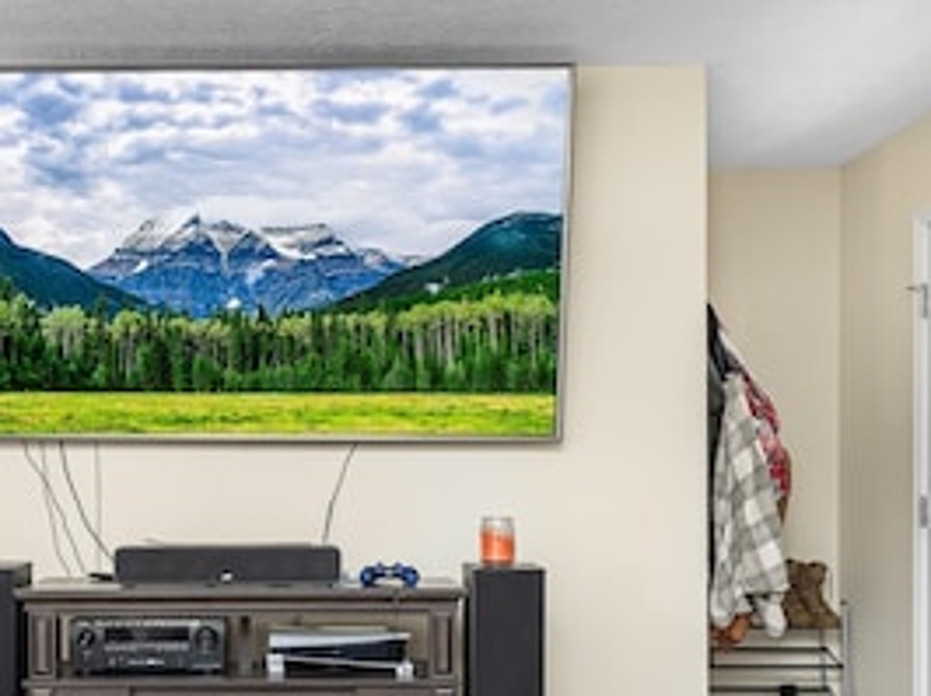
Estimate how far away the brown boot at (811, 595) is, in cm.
484.0
